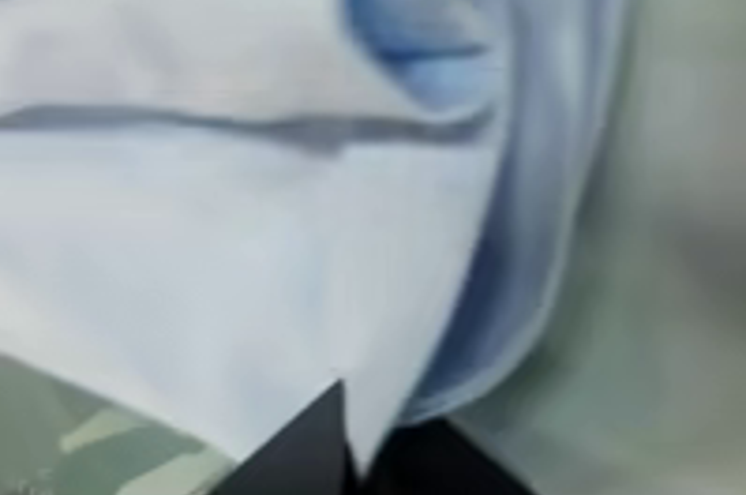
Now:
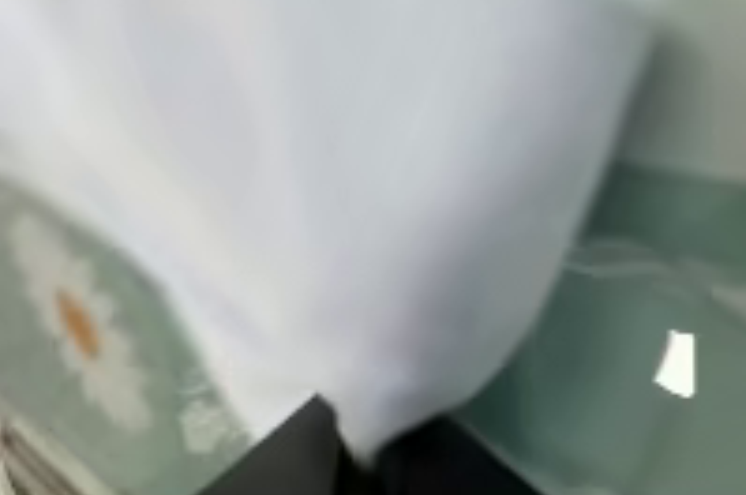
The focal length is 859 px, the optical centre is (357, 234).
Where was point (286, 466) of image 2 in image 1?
on the gripper
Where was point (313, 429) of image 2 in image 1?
on the gripper
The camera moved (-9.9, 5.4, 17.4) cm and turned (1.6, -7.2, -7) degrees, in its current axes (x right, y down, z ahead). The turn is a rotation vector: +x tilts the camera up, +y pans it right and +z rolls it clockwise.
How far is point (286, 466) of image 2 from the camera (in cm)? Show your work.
Same point in image 1: it moves with the camera, so can't triangulate
Depth ≈ 14.2 cm
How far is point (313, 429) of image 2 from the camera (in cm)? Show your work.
Same point in image 1: it moves with the camera, so can't triangulate
Depth ≈ 16.0 cm
